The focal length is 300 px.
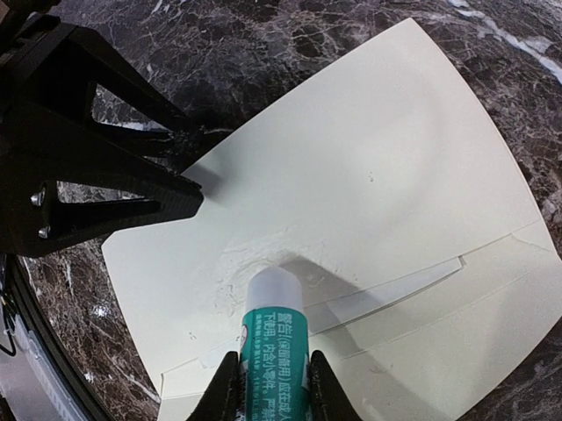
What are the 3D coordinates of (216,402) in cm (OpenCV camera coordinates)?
(-1.4, 4.7, 6.3)

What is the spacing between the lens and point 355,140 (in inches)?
4.39

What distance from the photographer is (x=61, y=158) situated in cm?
7.2

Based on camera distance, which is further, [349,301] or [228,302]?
[228,302]

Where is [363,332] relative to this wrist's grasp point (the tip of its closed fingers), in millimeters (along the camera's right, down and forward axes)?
(35, -4, 14)

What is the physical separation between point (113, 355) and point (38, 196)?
0.15 m

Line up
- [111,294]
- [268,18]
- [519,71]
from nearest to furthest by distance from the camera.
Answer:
[519,71] < [268,18] < [111,294]

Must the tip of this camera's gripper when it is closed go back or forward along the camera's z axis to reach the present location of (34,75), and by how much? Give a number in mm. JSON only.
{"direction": "back", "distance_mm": 20}

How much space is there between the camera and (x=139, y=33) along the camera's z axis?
0.18 meters

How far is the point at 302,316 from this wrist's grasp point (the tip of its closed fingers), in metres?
0.02

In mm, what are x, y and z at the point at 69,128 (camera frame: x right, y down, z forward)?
(-62, -25, 75)

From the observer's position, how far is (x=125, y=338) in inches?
6.76

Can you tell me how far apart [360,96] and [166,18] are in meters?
0.15

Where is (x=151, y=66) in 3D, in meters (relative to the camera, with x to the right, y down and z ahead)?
(-0.078, -0.093, 0.168)

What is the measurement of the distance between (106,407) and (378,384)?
0.22 meters

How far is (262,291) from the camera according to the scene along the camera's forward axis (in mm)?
101

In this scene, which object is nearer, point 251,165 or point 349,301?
point 349,301

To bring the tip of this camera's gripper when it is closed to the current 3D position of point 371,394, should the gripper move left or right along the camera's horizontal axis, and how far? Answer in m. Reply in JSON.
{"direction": "right", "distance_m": 0.040}

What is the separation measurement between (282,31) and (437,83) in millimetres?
76

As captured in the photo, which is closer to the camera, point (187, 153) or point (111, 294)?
point (187, 153)

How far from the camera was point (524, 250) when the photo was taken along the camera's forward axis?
0.08 metres

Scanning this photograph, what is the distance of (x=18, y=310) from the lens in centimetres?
28.5

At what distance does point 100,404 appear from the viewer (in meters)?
0.19

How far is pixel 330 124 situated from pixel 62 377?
1.096 feet

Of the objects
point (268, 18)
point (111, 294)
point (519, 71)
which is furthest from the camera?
point (111, 294)

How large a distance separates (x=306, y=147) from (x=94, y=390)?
258 millimetres

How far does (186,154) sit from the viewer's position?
150 mm
